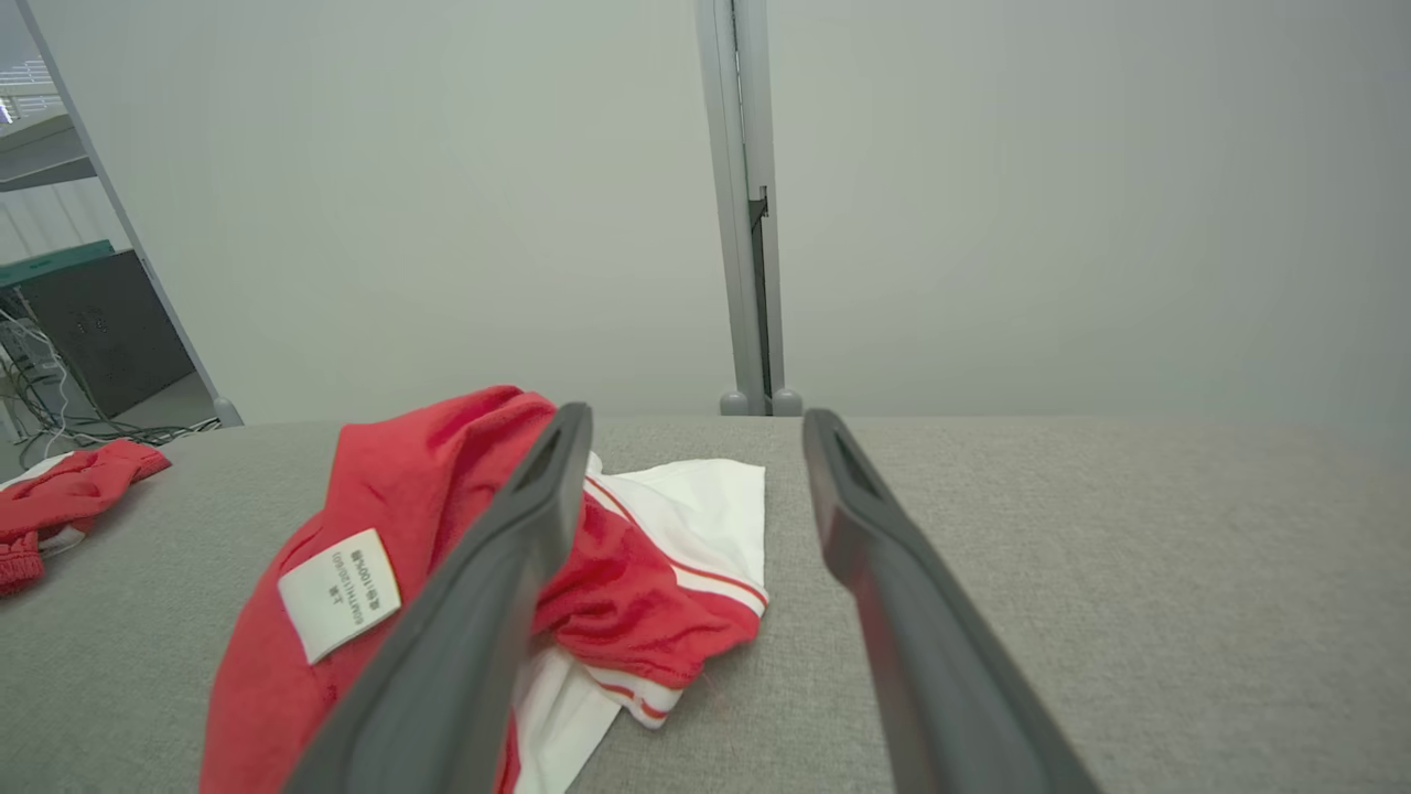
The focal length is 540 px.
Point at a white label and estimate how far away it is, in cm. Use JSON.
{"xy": [340, 593], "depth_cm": 14.4}
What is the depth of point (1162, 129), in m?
0.494
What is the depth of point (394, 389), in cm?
85.2
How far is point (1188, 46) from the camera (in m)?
0.461
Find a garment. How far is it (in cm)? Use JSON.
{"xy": [629, 626], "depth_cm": 20.3}
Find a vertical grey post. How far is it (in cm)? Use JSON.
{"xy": [227, 411], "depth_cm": 96.9}
